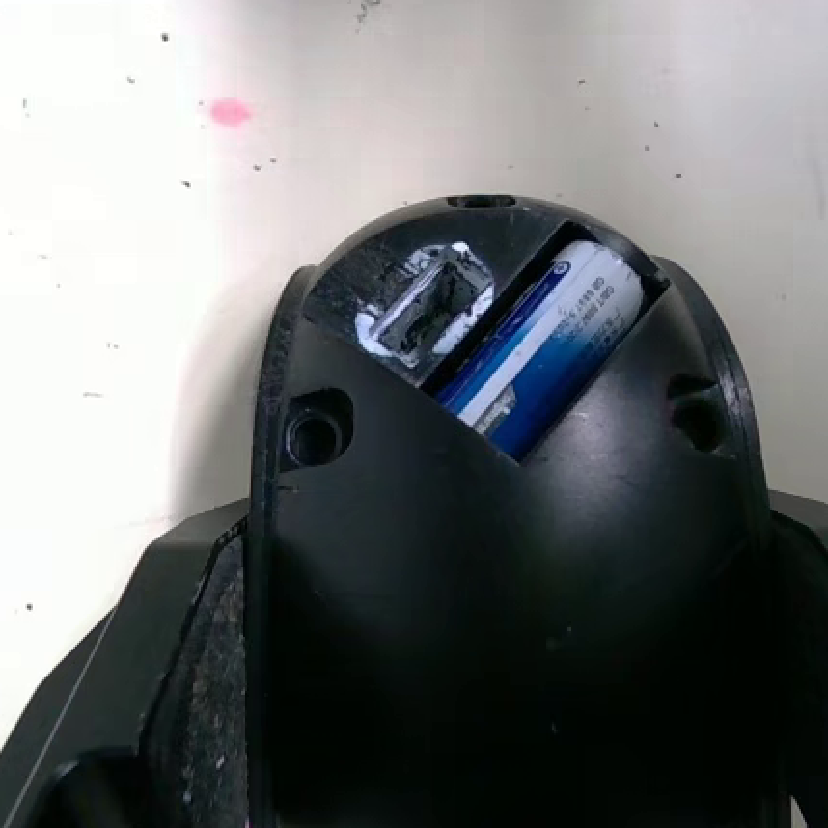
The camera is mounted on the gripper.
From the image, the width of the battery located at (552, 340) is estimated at 11 millimeters.
